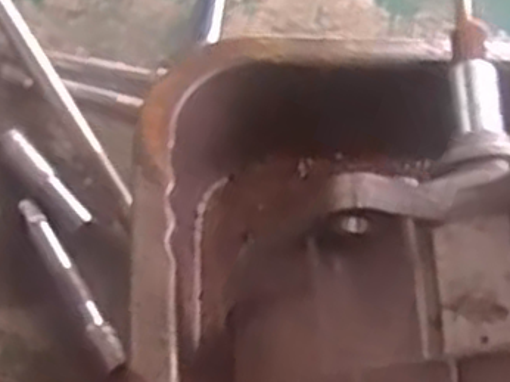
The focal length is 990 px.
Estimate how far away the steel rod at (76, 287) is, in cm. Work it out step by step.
Edges: (24, 199), (118, 371)
Physical span ~ 11.5 cm
Span in the image = sqrt((118 - 24)**2 + (371 - 199)**2) = 196 px
Depth = focal length * physical span / span in the image = 990 * 11.5 / 196 = 58.1 cm
